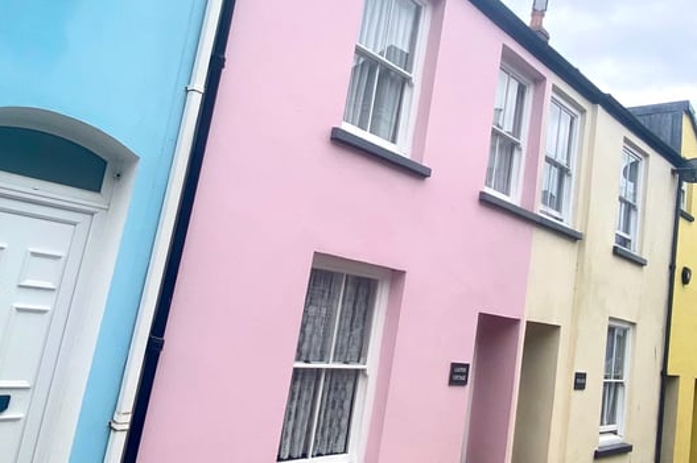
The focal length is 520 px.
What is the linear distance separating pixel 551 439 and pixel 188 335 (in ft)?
18.5

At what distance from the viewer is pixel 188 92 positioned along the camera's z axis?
3634 millimetres

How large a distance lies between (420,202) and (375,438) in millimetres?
2377

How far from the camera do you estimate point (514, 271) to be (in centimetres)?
670

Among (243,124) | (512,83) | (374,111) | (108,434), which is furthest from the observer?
(512,83)

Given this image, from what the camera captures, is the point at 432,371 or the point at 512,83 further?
the point at 512,83

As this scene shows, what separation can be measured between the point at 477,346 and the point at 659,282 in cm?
502

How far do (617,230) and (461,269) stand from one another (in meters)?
4.62

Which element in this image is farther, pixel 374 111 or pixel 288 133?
pixel 374 111

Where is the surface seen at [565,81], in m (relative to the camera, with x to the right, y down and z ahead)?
(3.14, -2.18, 7.60)

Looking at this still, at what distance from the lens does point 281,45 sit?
14.1 feet

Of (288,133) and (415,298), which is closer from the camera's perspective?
(288,133)

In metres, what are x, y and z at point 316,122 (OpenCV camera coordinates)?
(-0.28, -0.95, 4.52)

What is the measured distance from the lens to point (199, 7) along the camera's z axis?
12.2 ft

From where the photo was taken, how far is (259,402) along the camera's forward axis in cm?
415

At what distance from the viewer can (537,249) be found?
23.3 feet

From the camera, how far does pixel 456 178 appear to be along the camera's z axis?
582cm

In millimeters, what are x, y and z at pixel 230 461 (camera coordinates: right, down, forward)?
(-896, 1741, 3972)

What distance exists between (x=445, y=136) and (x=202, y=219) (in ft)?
9.82

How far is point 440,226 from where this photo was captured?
223 inches

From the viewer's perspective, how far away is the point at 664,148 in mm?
9991

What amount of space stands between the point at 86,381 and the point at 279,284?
1557 millimetres

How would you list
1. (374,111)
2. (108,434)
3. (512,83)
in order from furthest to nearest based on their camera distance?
1. (512,83)
2. (374,111)
3. (108,434)
